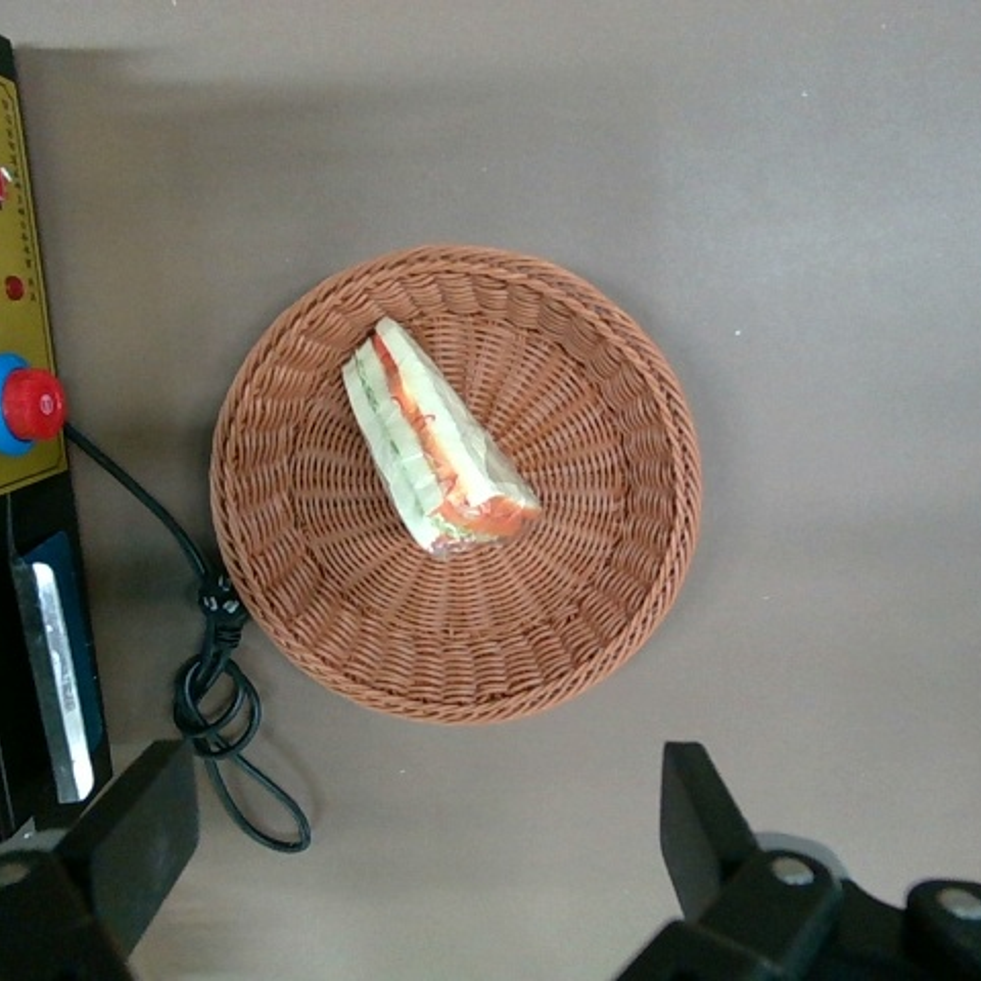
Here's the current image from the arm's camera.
From the camera's view, which of the two is not the rightmost: the sandwich or the red button at pixel column 25, row 405?
The red button.

Seen from the camera, does reaching the sandwich from its right put the hand between the red button at pixel column 25, row 405 and the sandwich?
No.

